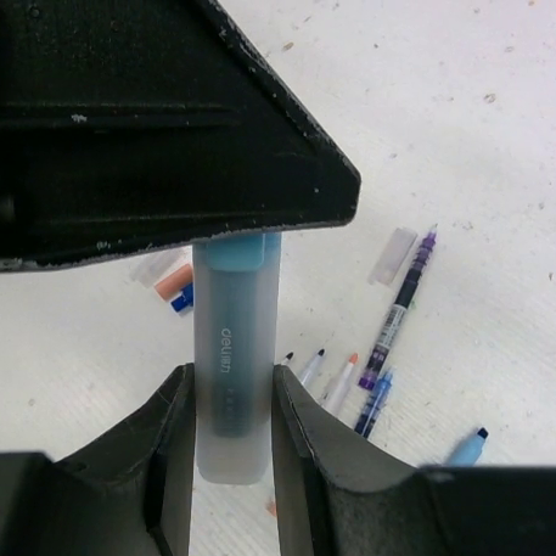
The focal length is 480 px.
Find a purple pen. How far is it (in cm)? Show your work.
Location: (410, 285)
Endpoints: (365, 387), (435, 226)
Apparent span = sqrt((435 - 365)^2 + (387 - 226)^2) = 176 px
Real span: about 12.2 cm
Depth = focal length * real span / apparent span = 480 * 12.2 / 176 = 33.3 cm
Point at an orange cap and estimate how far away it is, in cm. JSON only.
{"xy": [169, 286], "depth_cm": 34.8}
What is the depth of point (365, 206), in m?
0.341
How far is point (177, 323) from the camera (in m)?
0.342
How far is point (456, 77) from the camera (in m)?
0.358
